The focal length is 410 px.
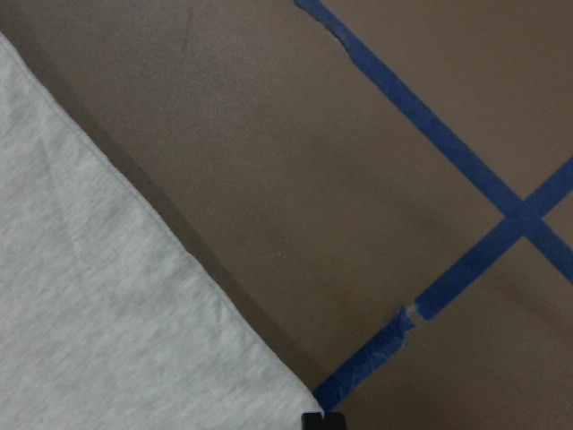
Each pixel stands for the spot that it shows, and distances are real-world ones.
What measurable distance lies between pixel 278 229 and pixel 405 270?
0.055 meters

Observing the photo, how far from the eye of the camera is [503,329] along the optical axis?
0.163m

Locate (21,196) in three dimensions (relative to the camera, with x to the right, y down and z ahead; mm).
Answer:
(-121, -8, 187)

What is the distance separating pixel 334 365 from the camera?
0.165 m

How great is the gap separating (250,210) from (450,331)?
96 millimetres

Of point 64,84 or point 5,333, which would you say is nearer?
point 5,333

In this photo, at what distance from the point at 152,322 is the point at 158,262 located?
0.081 feet

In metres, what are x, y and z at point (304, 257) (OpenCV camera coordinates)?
(0.007, 0.018, 0.174)

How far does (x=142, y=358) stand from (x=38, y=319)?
0.049 metres

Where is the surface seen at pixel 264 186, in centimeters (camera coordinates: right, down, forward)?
(-1.0, -1.2, 18.1)

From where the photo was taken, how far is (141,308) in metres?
0.173

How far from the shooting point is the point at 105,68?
7.80 inches

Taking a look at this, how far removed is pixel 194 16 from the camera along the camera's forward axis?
0.656 feet

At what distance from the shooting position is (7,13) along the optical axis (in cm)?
20.9

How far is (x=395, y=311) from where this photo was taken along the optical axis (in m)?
0.167

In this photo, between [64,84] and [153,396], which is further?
[64,84]

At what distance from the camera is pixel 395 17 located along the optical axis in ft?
0.627

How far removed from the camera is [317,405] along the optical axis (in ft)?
0.523

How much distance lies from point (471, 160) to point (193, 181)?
0.396 feet
